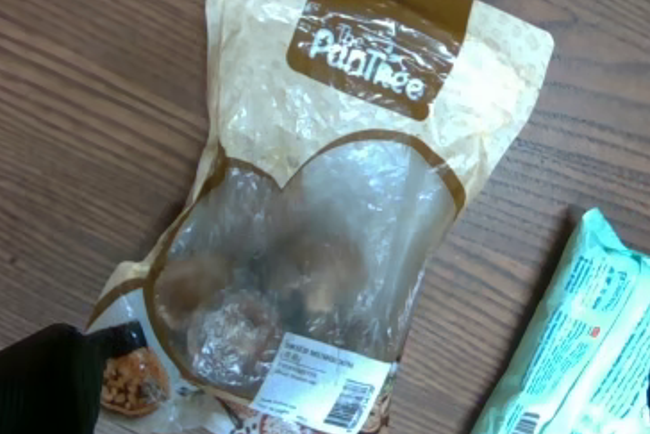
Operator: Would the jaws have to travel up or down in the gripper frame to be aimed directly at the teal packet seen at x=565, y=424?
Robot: Down.
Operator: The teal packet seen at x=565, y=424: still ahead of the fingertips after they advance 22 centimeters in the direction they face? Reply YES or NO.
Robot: NO.
